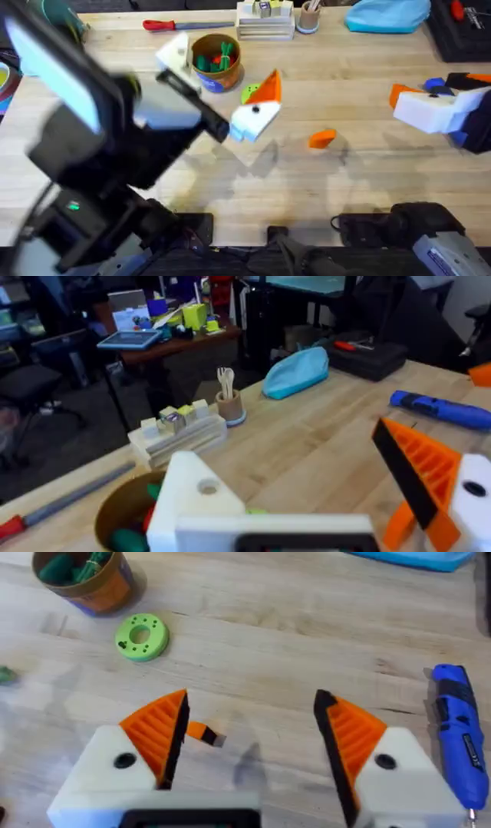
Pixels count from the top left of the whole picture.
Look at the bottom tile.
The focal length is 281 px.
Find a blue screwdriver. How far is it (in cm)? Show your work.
Pixel: (454, 736)
Opposite edges: (451, 665), (470, 809)
Size in pixels = √((470 - 451)² + (809 - 665)²) = 145 px
Actual size ≈ 20.0 cm
Depth = focal length · actual size / size in pixels = 281 · 20.0 / 145 = 38.8 cm
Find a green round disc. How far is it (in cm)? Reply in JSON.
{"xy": [142, 636], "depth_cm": 50.3}
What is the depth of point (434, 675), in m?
0.437
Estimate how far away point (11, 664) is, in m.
0.506
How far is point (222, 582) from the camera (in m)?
0.536
